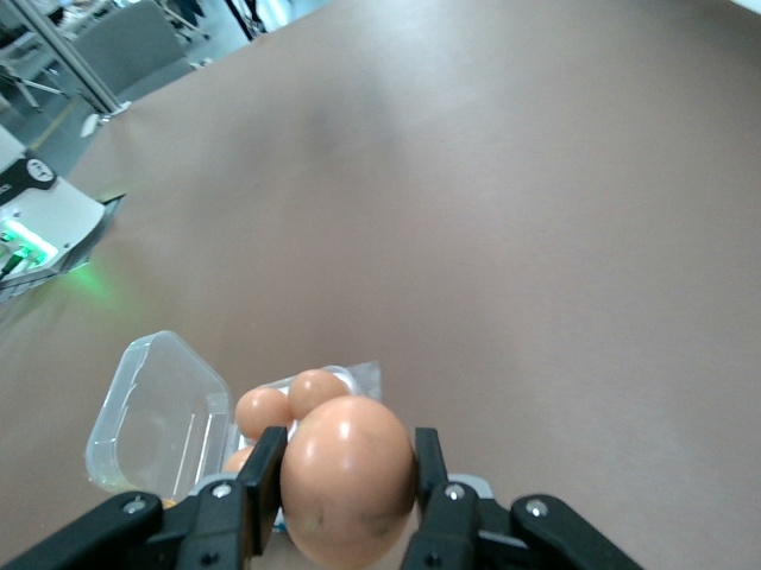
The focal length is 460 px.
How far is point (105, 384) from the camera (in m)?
0.502
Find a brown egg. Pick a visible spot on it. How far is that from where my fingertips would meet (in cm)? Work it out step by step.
Where the fingertips would meet: pixel (353, 454), depth ~ 16.4 cm
Brown egg: pixel (315, 386), depth ~ 31.4 cm
Forward = object depth - fingertip depth = 31.4 - 16.4 = 15.0 cm
Right of the fingertips ~ -3.5 cm
Down from the fingertips ~ 0.8 cm
Straight-line distance = sqrt(forward**2 + right**2 + down**2) = sqrt(15.0**2 + (-3.5)**2 + 0.8**2) = 15.4 cm
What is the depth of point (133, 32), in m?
2.018
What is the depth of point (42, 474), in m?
0.446
